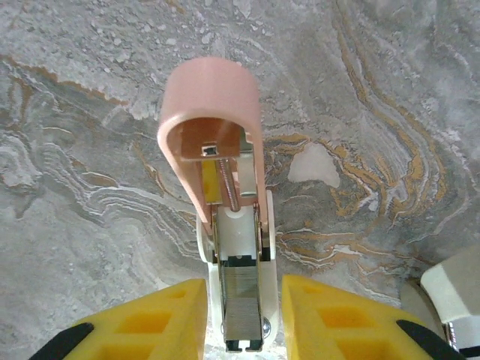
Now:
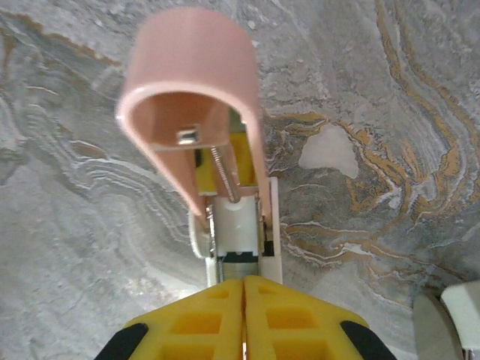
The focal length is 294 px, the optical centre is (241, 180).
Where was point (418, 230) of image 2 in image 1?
[396, 228]
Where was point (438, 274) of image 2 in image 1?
[418, 266]
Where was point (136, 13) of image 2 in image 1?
[139, 60]
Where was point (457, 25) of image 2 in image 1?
[406, 57]
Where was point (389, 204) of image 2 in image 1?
[369, 207]
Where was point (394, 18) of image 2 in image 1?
[355, 54]
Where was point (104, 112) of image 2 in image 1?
[114, 145]
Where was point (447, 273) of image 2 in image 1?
[425, 264]
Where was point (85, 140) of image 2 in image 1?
[97, 171]
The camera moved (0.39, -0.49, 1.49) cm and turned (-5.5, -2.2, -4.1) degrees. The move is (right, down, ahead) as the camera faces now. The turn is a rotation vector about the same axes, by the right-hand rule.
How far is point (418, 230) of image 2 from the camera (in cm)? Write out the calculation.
Match in image 1: (396, 228)
Lens distortion: small
Without the rotation = (396, 228) rotated by (5.5, 2.2, 4.1) degrees = (406, 212)
Parallax in y = 212 - 230 = -18 px
Pixels from centre = 212 - 180 = 32 px
Depth = (focal length * move down - pixels from centre * move ahead) / parallax = (294 * (-0.49) - 32 * 1.49) / (-18) = (-144.06 - 47.68) / (-18) = -191.74 / (-18) = 10.7 cm
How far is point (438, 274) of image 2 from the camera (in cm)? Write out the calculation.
Match in image 1: (418, 266)
Lens distortion: small
Without the rotation = (418, 266) rotated by (5.5, 2.2, 4.1) degrees = (423, 250)
Parallax in y = 250 - 274 = -24 px
Pixels from centre = 250 - 180 = 70 px
Depth = (focal length * move down - pixels from centre * move ahead) / parallax = (294 * (-0.49) - 70 * 1.49) / (-24) = (-144.06 - 104.3) / (-24) = -248.36 / (-24) = 10.3 cm
